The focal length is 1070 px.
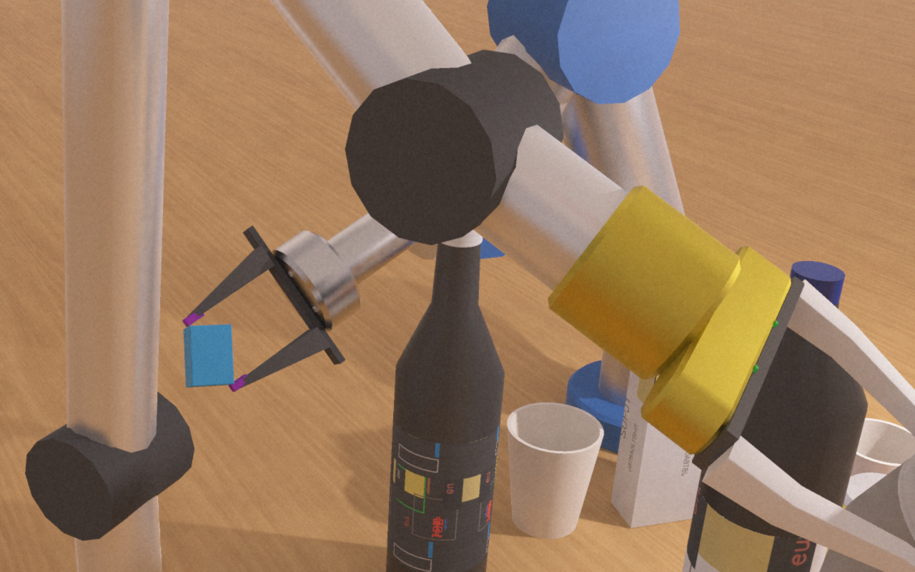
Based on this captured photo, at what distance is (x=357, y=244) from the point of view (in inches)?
34.29

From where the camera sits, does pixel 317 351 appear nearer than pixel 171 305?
Yes

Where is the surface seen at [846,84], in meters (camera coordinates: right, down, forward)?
(0.952, -0.495, 2.614)

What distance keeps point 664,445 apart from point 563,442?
86 millimetres

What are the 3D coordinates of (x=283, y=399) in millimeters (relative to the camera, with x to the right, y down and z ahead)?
(-172, 112, 1054)

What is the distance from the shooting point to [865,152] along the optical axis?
2.043 meters

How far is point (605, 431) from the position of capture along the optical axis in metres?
0.997

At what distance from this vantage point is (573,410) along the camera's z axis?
0.895m

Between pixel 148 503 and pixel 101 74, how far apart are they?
0.272 metres

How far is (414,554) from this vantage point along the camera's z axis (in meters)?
0.762

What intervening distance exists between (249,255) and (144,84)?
32.2 centimetres

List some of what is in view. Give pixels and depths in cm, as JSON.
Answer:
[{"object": "cup", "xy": [550, 473], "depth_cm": 84.1}, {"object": "block", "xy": [208, 355], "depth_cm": 81.8}]

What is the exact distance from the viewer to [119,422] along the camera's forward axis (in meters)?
0.615

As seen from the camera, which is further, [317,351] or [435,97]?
[317,351]

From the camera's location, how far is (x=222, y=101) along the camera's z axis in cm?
207.3

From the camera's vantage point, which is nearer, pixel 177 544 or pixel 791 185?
pixel 177 544

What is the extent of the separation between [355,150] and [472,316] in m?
0.292

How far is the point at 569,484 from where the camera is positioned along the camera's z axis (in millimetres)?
849
